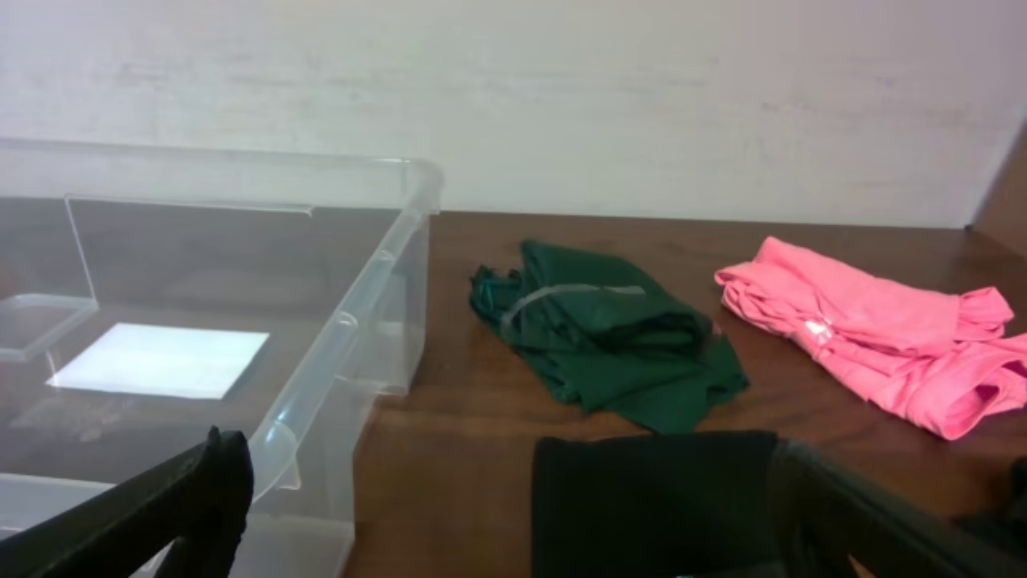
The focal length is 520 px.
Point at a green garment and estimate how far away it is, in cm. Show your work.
Position in the image: (626, 354)
Endpoints: (510, 272), (707, 411)
Size in pixels = √((707 - 510)² + (411 - 272)²) = 241 px
True size ≈ 17.7 cm
Depth = focal length × true size / size in pixels = 520 × 17.7 / 241 = 38.2 cm
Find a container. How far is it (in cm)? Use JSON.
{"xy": [262, 243], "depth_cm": 37.9}
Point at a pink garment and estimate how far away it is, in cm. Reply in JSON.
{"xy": [907, 342], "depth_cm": 36.4}
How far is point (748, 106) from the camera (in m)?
0.544
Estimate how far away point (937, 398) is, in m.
0.339
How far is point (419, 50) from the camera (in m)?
0.519
